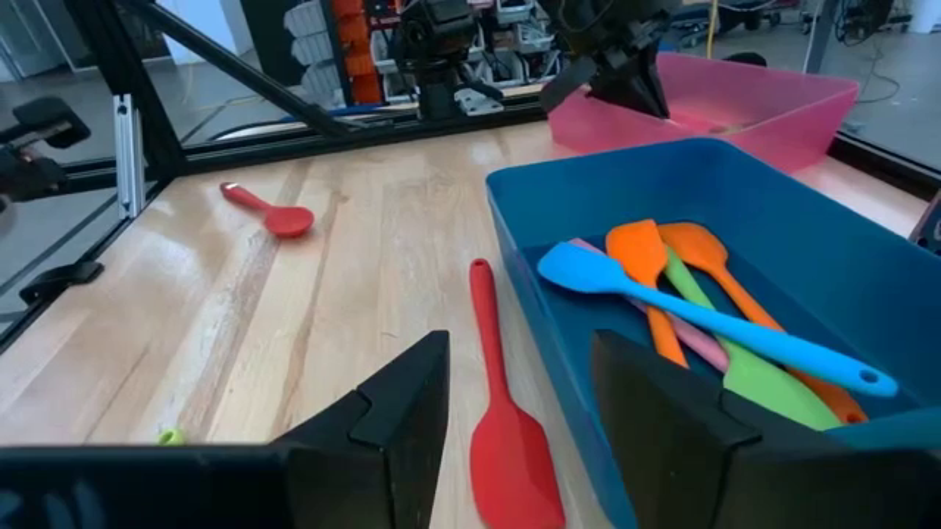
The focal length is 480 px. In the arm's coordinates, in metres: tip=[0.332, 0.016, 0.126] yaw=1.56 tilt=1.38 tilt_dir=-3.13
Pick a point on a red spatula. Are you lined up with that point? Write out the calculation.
Red spatula: pixel (500, 404)
Where the gripper would land, going straight down: below the picture
Offset right in the picture ≈ -0.013 m
Offset up in the picture ≈ 0.099 m
Picture right, in the arm's axes = (cos(yaw), sin(yaw)) = (cos(1.56), sin(1.56)) = (0.011, 1.000)
Picture up, in the arm's axes = (-sin(yaw), cos(yaw)) = (-1.000, 0.011)
Move = offset right × picture right + offset up × picture up = -0.013 × (0.011, 1.000) + 0.099 × (-1.000, 0.011) = (-0.099, -0.012) m
Target = tip + move = (0.332, 0.016) + (-0.099, -0.012) = (0.233, 0.004) m
Length of the move = √((-0.099)² + (-0.012)²) = 0.100 m
Lined up (within 0.02 m)? 0.100 ≥ 0.02, so no
